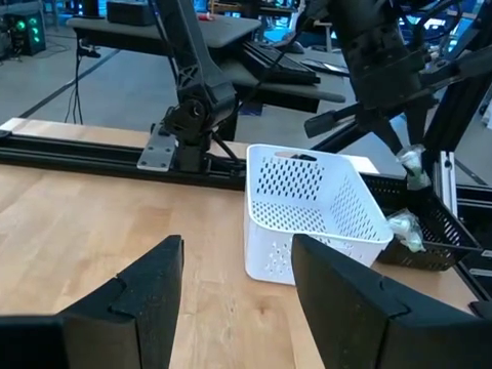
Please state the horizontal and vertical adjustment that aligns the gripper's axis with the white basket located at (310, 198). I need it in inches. Right by 5.9 in, down by 5.2 in
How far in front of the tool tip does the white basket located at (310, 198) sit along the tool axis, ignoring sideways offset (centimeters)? 37.4 cm
